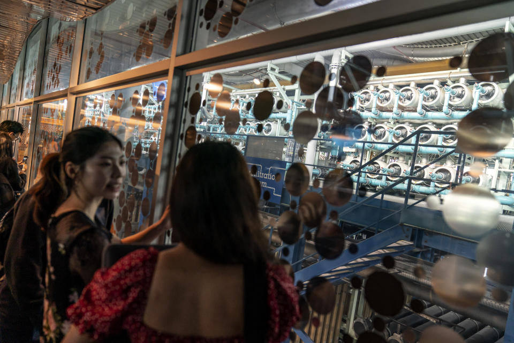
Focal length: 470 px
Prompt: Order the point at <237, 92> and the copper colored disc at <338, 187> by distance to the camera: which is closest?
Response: The copper colored disc at <338, 187>

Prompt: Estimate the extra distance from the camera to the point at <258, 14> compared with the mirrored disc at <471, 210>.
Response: 0.69 m

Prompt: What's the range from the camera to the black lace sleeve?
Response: 1.38 m

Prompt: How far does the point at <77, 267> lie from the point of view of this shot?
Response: 1.40 m

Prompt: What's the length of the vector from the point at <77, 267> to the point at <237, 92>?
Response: 0.98 m

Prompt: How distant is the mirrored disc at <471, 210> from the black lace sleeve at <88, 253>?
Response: 1.08 m

